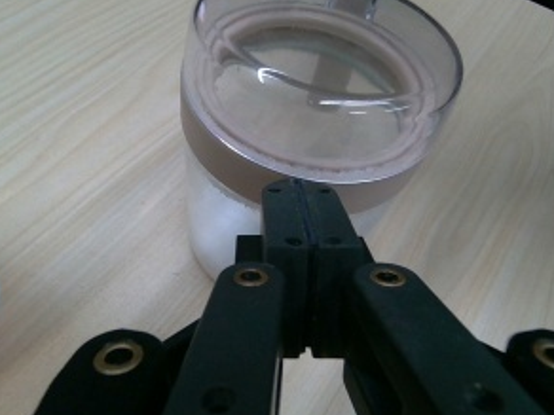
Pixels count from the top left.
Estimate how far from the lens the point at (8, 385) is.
Approximately 15.0 centimetres
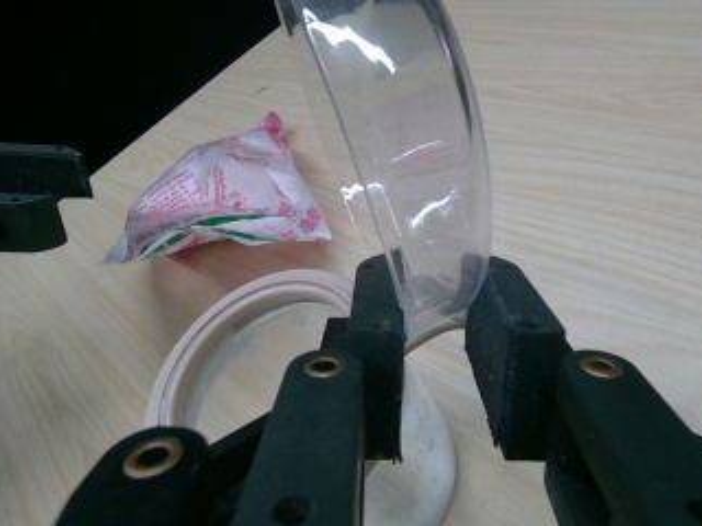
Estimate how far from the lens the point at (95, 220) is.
Approximately 45.9 centimetres
